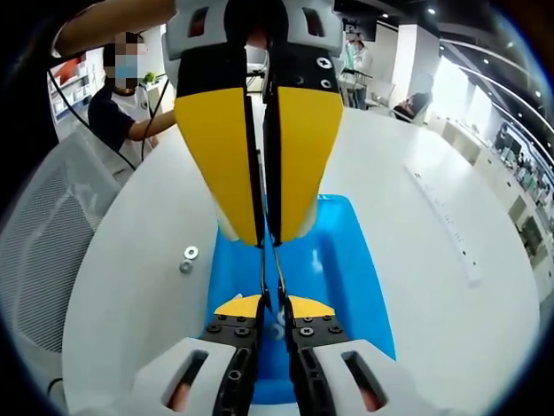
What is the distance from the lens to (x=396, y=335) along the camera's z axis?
0.124 m

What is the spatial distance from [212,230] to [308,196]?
0.586ft

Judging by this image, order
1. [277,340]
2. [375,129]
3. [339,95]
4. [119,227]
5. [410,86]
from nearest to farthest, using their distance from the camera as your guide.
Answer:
[339,95] → [277,340] → [119,227] → [375,129] → [410,86]

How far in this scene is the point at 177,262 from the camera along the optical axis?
17.5cm

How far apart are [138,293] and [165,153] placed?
0.976 ft

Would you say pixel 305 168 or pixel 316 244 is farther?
pixel 316 244

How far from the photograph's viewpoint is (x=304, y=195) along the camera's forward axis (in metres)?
0.053

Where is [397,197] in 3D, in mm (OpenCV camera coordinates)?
(202, -19, 268)

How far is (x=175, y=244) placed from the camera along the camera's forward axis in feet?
0.625

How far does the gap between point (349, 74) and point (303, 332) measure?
217.5 cm

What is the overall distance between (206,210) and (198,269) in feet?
0.272

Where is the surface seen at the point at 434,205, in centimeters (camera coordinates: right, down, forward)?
(29.6, -0.7, 26.0)

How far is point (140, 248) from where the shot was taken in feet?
0.592

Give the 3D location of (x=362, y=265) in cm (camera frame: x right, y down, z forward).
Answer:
(7.0, 4.7, 13.7)

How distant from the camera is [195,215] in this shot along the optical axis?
223 millimetres

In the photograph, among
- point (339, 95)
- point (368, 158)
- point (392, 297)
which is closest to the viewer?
point (339, 95)

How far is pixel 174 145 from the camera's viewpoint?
1.205 feet

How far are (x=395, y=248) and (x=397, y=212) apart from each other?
7.2cm

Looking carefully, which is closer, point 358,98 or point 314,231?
point 314,231

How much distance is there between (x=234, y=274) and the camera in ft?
0.540

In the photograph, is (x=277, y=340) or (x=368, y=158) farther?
(x=368, y=158)

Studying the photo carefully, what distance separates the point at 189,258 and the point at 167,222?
0.069 m

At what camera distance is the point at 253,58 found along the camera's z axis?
26.27 inches
